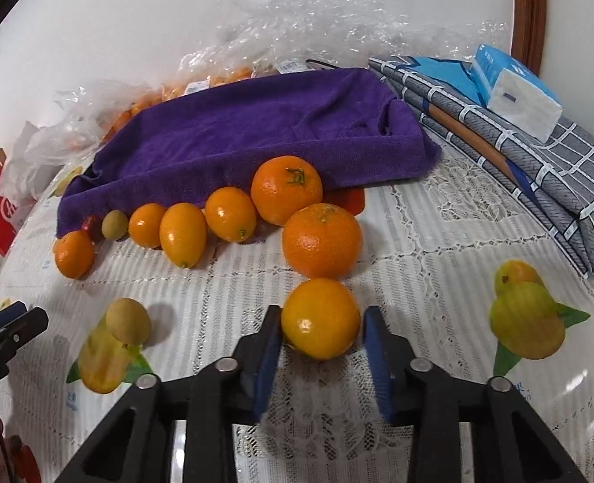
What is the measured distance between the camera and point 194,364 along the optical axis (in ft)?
0.391

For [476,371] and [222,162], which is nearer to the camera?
[476,371]

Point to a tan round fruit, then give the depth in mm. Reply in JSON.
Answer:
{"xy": [129, 320], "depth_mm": 120}

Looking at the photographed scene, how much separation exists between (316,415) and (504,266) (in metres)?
0.133

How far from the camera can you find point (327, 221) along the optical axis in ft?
0.427

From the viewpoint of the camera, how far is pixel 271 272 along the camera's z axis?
15.2 cm

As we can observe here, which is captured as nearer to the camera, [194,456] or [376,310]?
[194,456]

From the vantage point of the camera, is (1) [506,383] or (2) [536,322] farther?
(2) [536,322]

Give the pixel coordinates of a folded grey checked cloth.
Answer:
(561, 191)

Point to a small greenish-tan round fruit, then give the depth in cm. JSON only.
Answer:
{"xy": [114, 225], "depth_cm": 18.4}

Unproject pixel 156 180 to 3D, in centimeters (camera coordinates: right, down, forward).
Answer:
(-10.5, -4.5, 17.9)

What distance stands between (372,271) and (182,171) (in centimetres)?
14.2

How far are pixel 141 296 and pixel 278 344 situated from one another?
0.349 ft

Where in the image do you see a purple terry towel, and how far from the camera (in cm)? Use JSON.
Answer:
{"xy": [248, 139], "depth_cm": 25.2}

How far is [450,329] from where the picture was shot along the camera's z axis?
11.1 cm

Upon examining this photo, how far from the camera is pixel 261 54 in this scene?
1.215 feet

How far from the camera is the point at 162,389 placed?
67 mm

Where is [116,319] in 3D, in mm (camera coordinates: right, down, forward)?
(-99, 41, 118)

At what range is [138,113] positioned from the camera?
31.8 centimetres

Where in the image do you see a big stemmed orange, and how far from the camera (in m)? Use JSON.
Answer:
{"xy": [286, 189], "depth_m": 0.148}

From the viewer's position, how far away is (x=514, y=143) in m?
0.142

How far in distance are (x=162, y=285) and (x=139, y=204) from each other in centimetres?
7.9

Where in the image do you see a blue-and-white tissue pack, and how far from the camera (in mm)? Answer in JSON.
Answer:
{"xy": [517, 94], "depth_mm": 176}
